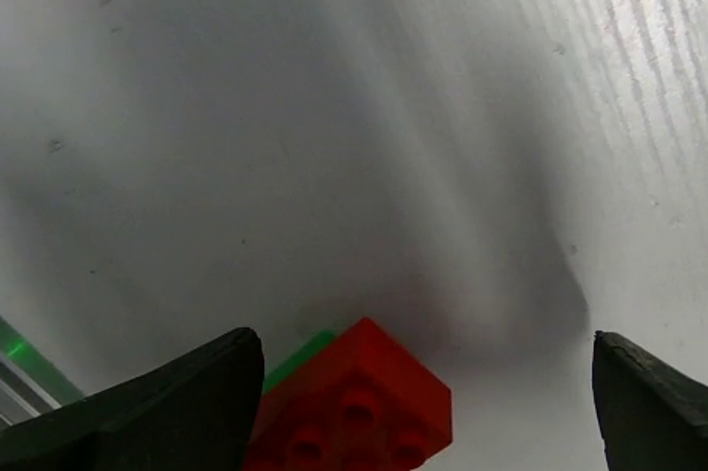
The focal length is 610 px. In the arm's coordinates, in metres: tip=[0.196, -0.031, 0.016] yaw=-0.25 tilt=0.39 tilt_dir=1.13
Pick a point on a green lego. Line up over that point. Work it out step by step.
Green lego: at (306, 354)
Where the gripper would land: (422, 323)
Error right in the image ~ -0.030 m
Error up in the image ~ -0.007 m
Image right, in the arm's axes = (cos(yaw), sin(yaw)) = (cos(-0.25), sin(-0.25)) = (0.969, -0.247)
Image up, in the arm's axes = (-sin(yaw), cos(yaw)) = (0.247, 0.969)
Move = error right * image right + error up * image up = -0.030 * (0.969, -0.247) + (-0.007) * (0.247, 0.969) = (-0.031, 0.001) m
New position = tip + move = (0.196, -0.031) + (-0.031, 0.001) = (0.165, -0.030) m
Distance to move = sqrt((-0.031)**2 + 0.001**2) = 0.031 m
Already lined up (within 0.02 m)? 0.031 >= 0.02, so no
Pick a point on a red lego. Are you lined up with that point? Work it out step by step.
Red lego: at (342, 433)
Where the gripper would land: (422, 323)
Error right in the image ~ -0.020 m
Error up in the image ~ -0.012 m
Image right, in the arm's axes = (cos(yaw), sin(yaw)) = (cos(-0.25), sin(-0.25)) = (0.969, -0.247)
Image up, in the arm's axes = (-sin(yaw), cos(yaw)) = (0.247, 0.969)
Move = error right * image right + error up * image up = -0.020 * (0.969, -0.247) + (-0.012) * (0.247, 0.969) = (-0.022, -0.007) m
New position = tip + move = (0.196, -0.031) + (-0.022, -0.007) = (0.174, -0.038) m
Distance to move = sqrt((-0.022)**2 + (-0.007)**2) = 0.023 m
Lined up (within 0.02 m)? 0.023 >= 0.02, so no
